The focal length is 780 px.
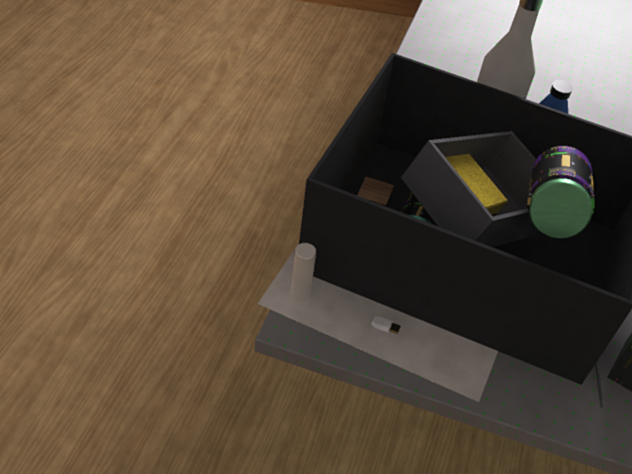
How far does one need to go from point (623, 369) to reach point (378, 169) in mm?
462

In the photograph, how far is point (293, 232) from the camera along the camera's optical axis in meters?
1.990

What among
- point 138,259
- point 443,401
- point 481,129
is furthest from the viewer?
point 138,259

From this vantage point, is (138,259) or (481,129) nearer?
(481,129)

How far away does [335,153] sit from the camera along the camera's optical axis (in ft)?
3.271

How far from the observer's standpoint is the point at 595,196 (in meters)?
1.132

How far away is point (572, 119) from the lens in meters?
1.063

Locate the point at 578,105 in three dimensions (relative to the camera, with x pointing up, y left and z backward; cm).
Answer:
(23.4, -46.7, -136.4)

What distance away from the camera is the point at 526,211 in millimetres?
974

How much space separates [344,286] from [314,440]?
0.679 metres

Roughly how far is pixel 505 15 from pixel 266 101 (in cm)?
94.8

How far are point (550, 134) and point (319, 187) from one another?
37.9cm

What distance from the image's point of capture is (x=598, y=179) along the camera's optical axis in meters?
1.110

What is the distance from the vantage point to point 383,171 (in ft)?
3.925

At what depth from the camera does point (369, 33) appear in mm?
2617

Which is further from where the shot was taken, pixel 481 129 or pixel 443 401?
pixel 481 129

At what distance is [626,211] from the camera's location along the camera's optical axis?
1112 mm

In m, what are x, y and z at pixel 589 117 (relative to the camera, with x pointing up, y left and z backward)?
(0.211, -0.479, -1.345)

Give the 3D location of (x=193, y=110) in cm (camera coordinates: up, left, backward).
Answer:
(36.4, 35.3, -226.6)

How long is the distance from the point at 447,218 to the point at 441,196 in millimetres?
29

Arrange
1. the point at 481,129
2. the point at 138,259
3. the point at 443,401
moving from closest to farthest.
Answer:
1. the point at 443,401
2. the point at 481,129
3. the point at 138,259

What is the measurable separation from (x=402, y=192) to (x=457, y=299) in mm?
258
